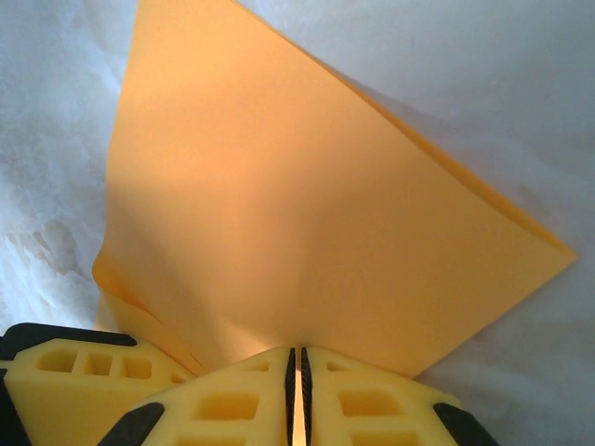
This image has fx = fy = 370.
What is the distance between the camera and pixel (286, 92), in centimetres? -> Its depth is about 7.1 cm.
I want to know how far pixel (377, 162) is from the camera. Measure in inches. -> 2.6 in.
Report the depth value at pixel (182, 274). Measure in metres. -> About 0.111 m.
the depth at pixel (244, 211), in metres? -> 0.087 m.
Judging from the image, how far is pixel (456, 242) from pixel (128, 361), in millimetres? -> My estimate is 114 mm.
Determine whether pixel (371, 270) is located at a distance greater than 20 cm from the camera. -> No
